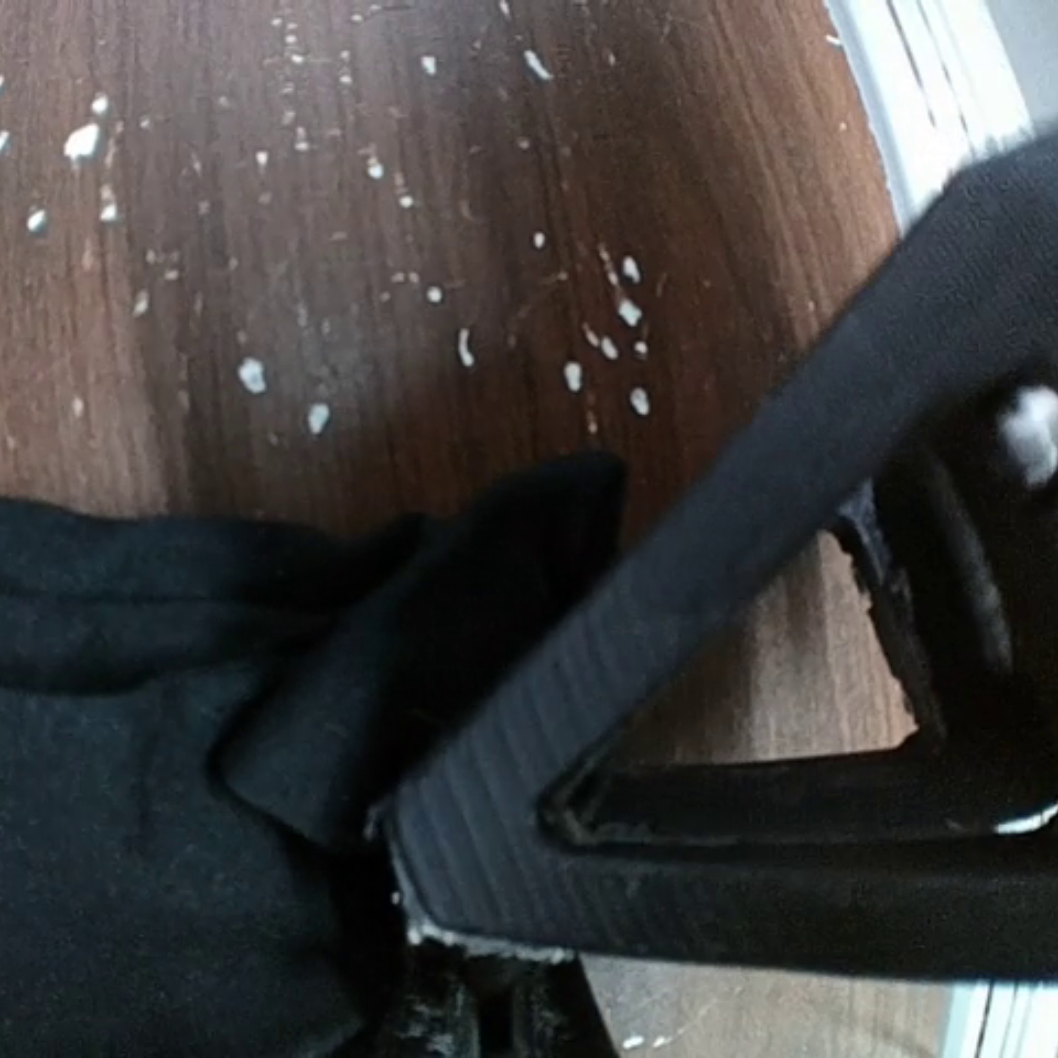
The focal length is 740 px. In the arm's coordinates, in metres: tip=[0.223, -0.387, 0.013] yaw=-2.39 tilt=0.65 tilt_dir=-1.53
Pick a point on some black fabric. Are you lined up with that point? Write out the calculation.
Black fabric: at (80, 754)
Going straight down, the gripper lands at: (474, 916)
Gap right in the picture ≈ -0.052 m
Gap up in the picture ≈ 0.028 m
Picture right, in the arm's axes = (cos(yaw), sin(yaw)) = (cos(-2.39), sin(-2.39)) = (-0.731, -0.683)
Picture up, in the arm's axes = (-sin(yaw), cos(yaw)) = (0.683, -0.731)
Move = gap right × picture right + gap up × picture up = -0.052 × (-0.731, -0.683) + 0.028 × (0.683, -0.731) = (0.057, 0.015) m
Target = tip + move = (0.223, -0.387) + (0.057, 0.015) = (0.280, -0.372) m
Length of the move = √(0.057² + 0.015²) = 0.059 m
Lined up (within 0.02 m)? 0.059 ≥ 0.02, so no
